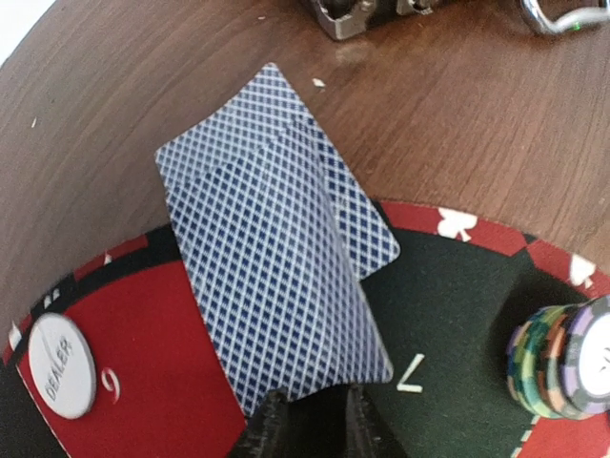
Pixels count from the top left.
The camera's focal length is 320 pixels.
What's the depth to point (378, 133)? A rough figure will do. 12 cm
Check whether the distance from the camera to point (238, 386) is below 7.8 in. yes
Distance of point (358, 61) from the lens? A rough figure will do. 12 cm
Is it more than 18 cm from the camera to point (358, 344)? no
